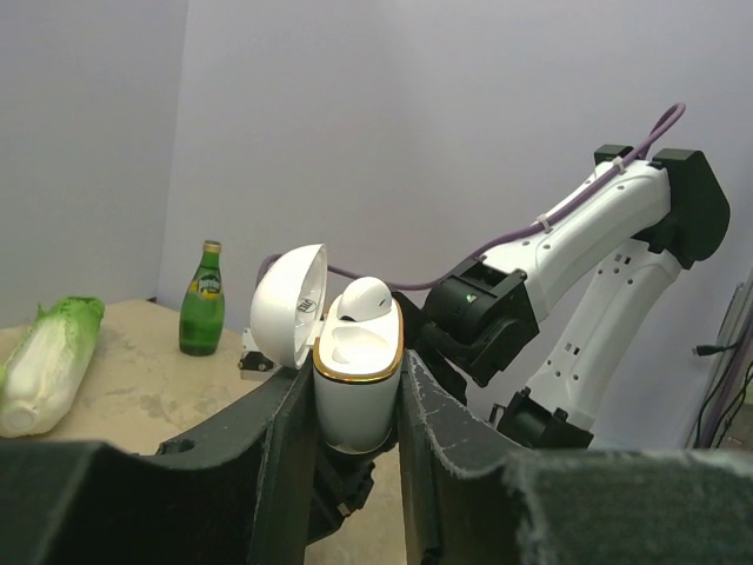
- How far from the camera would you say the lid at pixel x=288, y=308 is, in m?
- 0.110 m
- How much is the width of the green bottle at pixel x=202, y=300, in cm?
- 6.1 cm
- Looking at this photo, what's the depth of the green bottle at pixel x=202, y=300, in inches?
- 28.3 in
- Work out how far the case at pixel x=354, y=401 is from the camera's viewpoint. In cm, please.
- 10.9 cm
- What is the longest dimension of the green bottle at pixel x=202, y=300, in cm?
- 16.4 cm
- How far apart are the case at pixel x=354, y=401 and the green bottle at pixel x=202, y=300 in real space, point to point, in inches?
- 26.4 in
